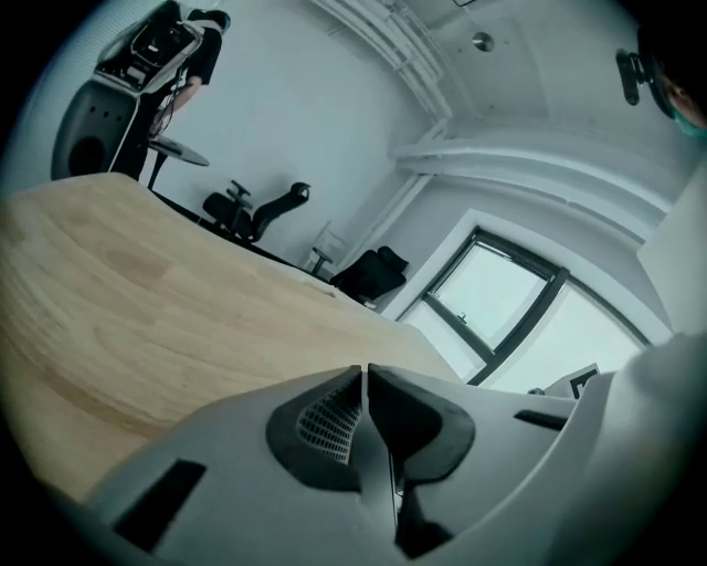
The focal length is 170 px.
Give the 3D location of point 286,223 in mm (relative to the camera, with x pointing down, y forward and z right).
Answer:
(-704, 1810, -842)

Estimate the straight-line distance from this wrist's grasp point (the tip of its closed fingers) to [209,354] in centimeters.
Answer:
18.3

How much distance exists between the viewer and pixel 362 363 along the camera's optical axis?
1.103ft

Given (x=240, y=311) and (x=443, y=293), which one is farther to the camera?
(x=443, y=293)

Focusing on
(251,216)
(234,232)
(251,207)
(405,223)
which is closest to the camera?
(251,207)

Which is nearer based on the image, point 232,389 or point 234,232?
point 232,389

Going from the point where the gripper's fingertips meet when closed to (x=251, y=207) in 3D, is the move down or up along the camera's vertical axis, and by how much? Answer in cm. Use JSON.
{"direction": "up", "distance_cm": 66.0}

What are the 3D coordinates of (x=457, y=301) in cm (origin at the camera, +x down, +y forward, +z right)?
(16.5, 145.3, 94.2)

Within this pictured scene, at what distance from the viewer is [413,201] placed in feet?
6.409

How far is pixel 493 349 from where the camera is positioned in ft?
3.429

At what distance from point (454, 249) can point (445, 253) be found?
0.418 feet

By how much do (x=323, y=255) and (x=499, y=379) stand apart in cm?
170.3

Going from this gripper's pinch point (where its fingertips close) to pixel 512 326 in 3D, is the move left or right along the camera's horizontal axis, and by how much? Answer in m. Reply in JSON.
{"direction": "right", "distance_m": 1.190}

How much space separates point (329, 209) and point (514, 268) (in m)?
2.037

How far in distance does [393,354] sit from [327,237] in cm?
184.8

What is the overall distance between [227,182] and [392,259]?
6.180 feet

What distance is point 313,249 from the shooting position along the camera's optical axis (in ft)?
4.162

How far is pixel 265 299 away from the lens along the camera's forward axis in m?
0.293

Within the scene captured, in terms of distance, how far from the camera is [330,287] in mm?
571

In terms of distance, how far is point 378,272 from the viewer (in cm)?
157.3

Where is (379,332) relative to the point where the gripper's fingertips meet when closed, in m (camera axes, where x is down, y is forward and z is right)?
(0.104, 0.421, 0.060)

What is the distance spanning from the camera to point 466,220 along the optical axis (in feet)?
4.603

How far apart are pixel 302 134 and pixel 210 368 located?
210.7 centimetres

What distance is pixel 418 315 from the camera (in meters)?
1.688

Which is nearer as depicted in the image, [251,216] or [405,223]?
[251,216]

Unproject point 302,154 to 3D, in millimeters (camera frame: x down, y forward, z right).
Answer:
(-1389, 1480, -604)

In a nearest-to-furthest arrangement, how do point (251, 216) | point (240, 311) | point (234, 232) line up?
point (240, 311), point (234, 232), point (251, 216)
